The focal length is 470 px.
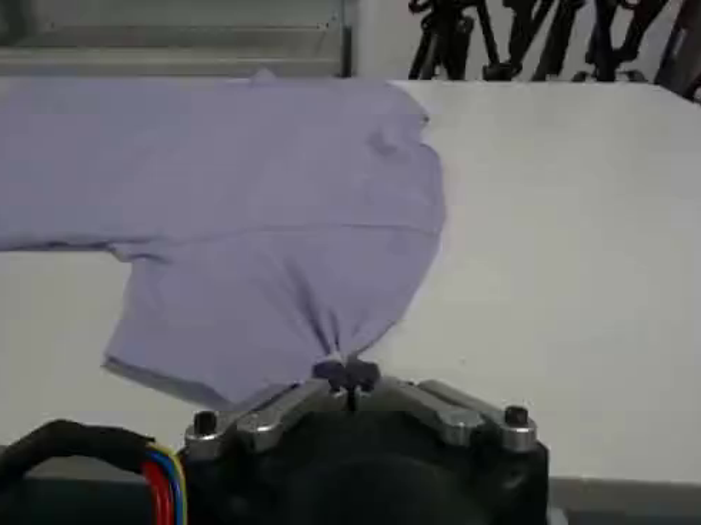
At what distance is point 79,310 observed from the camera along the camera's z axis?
0.27 m

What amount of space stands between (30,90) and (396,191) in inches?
20.56

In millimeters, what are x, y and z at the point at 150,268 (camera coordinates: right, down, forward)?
(-127, 4, 295)

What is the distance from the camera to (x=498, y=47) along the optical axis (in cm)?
125.9

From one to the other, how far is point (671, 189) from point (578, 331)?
0.760 ft

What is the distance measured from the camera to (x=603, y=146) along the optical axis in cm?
48.0

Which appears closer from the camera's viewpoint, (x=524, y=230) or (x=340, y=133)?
(x=524, y=230)

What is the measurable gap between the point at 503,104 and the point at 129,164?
0.43 m

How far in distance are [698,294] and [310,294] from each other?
9.27 inches

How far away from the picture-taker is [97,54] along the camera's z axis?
41.36 inches

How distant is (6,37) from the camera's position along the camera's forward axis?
1184 mm

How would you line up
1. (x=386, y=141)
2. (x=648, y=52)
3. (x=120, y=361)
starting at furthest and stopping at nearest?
(x=648, y=52), (x=386, y=141), (x=120, y=361)

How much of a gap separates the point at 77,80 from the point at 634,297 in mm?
702

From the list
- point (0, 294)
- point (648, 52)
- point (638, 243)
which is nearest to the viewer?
point (0, 294)

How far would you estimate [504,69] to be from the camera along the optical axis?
1.11 meters

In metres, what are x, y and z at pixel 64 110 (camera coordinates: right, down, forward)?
(-0.329, -0.175, 0.532)

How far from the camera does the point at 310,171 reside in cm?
40.8

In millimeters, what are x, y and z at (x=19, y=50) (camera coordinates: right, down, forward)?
(-784, -501, 1089)

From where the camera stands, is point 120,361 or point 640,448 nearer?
point 640,448

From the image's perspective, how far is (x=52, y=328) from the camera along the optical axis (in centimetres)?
25.1

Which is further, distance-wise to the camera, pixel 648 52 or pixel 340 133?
pixel 648 52

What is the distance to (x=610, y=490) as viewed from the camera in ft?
0.63
